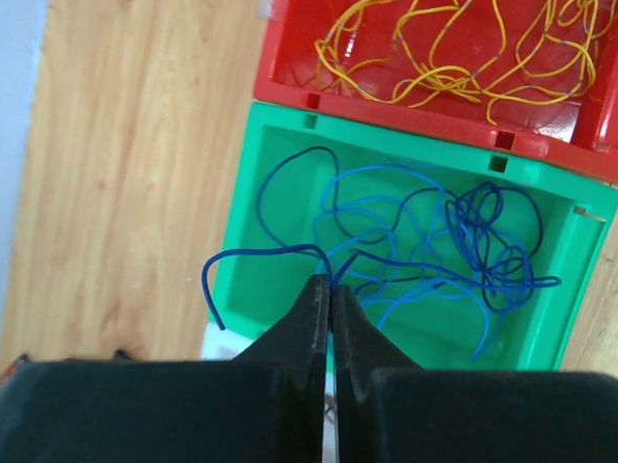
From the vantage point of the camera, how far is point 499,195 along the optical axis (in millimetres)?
245

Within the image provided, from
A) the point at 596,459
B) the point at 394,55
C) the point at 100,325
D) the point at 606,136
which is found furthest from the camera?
the point at 100,325

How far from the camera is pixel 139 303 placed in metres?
0.376

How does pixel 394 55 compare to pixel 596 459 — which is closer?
pixel 596 459

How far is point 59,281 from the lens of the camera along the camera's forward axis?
41.3 centimetres

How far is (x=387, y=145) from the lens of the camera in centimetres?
20.1

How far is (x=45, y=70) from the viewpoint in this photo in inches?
15.74

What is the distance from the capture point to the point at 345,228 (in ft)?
0.957

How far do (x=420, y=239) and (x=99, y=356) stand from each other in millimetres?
302

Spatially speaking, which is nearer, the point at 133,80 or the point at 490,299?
the point at 490,299

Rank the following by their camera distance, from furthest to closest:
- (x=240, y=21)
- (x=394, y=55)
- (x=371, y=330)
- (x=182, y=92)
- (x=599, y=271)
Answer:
1. (x=182, y=92)
2. (x=240, y=21)
3. (x=394, y=55)
4. (x=599, y=271)
5. (x=371, y=330)

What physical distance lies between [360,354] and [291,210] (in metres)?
0.196

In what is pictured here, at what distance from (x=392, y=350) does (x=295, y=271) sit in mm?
195

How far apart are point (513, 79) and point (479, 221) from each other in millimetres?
81

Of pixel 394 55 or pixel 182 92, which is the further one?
pixel 182 92

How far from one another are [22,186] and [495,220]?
0.410 meters

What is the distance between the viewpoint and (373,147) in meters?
0.204

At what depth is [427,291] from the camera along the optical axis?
270 mm

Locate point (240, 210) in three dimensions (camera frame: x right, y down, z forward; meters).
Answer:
(-0.035, -0.011, 0.235)

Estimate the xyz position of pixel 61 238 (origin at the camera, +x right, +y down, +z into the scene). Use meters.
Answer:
(-0.218, 0.006, 0.408)

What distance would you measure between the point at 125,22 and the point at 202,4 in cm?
7.4

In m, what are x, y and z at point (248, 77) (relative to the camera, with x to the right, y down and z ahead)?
(-0.042, -0.108, 0.318)

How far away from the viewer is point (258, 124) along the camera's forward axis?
228mm
